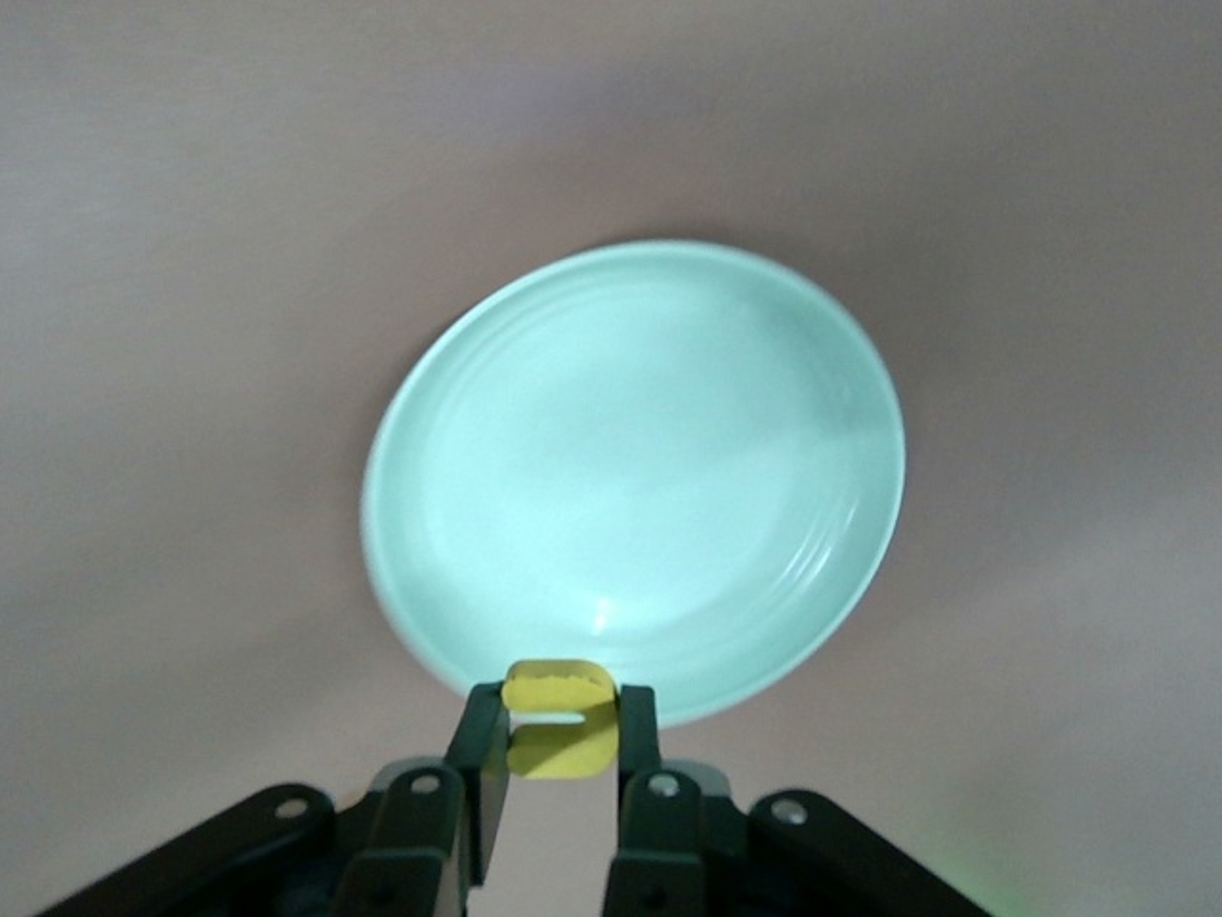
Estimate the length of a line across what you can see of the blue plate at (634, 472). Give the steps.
Physical size ≈ 19.6 cm
Edge pixels: (379, 433), (895, 519)
Size in pixels = √((895 - 379)² + (519 - 433)²) = 523 px
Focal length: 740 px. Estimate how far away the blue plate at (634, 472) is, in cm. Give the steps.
Depth = focal length × physical size / size in pixels = 740 × 19.6 / 523 = 27.7 cm
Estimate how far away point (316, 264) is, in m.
0.239
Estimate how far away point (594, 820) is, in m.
0.369
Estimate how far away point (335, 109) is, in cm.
22.2
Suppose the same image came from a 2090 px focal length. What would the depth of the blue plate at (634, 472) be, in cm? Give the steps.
Depth = focal length × physical size / size in pixels = 2090 × 19.6 / 523 = 78.3 cm
